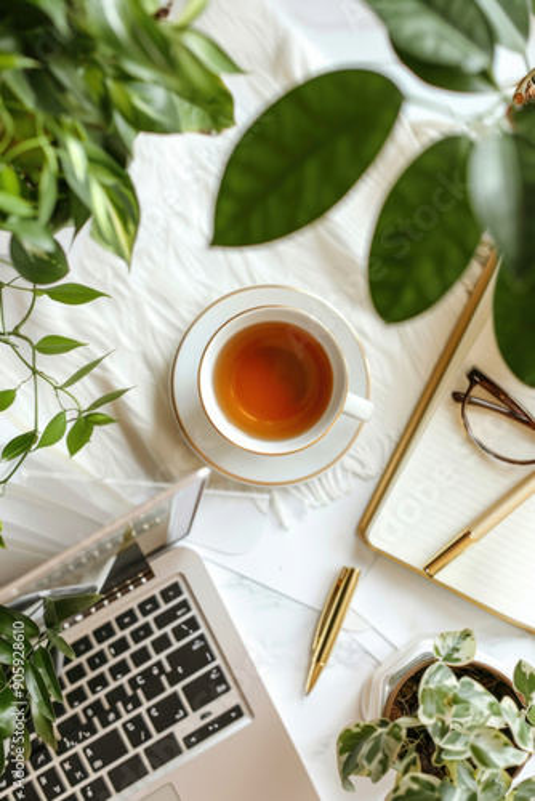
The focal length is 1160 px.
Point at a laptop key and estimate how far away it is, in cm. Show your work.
Location: (213, 726)
Edges: (185, 744), (242, 710)
Apparent size = sqrt((242 - 185)^2 + (744 - 710)^2) = 66 px
Actual size: about 4.9 cm
Distance from the camera = focal length * actual size / apparent size = 1160 * 4.9 / 66 = 86.1 cm
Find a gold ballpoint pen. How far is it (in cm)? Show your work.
Location: (330, 622)
Edges: (306, 694), (351, 567)
Apparent size = sqrt((351 - 306)^2 + (694 - 567)^2) = 135 px
Actual size: about 10.2 cm
Distance from the camera = focal length * actual size / apparent size = 1160 * 10.2 / 135 = 87.6 cm
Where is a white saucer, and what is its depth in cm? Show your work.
Location: (223, 446)
Edges: (250, 287), (273, 486)
Apparent size = sqrt((273 - 250)^2 + (486 - 287)^2) = 200 px
Actual size: about 15.1 cm
Distance from the camera = focal length * actual size / apparent size = 1160 * 15.1 / 200 = 87.6 cm
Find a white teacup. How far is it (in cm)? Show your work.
Location: (276, 382)
Edges: (201, 361), (372, 407)
Apparent size = sqrt((372 - 201)^2 + (407 - 361)^2) = 177 px
Actual size: about 13.2 cm
Distance from the camera = focal length * actual size / apparent size = 1160 * 13.2 / 177 = 86.5 cm
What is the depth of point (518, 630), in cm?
89.1
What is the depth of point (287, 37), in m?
0.89
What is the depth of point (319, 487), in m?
0.89
